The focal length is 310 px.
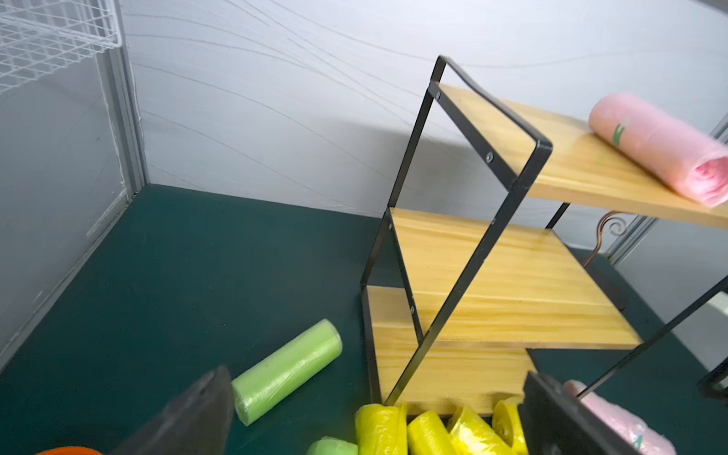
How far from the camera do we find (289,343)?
409mm

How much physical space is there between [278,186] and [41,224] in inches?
13.94

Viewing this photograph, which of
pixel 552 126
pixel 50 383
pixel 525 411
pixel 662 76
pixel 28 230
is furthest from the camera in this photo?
pixel 662 76

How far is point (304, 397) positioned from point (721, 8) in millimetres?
913

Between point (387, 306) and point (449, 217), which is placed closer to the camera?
point (449, 217)

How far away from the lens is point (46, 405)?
0.344m

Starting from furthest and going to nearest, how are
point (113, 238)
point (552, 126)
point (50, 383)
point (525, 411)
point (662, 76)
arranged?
point (662, 76) > point (113, 238) > point (50, 383) > point (552, 126) > point (525, 411)

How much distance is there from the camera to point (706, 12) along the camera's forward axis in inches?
20.03

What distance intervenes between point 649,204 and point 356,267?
439 mm

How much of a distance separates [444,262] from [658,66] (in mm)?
601

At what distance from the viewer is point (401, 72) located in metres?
0.554

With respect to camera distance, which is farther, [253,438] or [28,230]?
[28,230]

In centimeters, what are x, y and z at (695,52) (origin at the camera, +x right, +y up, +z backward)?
(63.3, 31.2, -54.7)

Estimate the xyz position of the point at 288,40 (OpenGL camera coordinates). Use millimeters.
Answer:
(-126, 295, -519)

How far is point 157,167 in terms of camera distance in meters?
0.640

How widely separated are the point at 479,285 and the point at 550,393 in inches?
11.72

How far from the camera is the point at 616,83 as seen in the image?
0.576 meters

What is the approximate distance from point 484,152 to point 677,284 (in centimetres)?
80.7

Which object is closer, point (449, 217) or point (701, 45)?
point (449, 217)

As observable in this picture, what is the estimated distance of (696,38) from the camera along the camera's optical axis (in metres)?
0.533

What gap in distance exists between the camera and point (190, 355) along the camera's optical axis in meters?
0.409

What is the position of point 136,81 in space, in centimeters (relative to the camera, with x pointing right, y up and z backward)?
(-39.1, 23.7, -54.5)

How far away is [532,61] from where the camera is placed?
21.62 inches
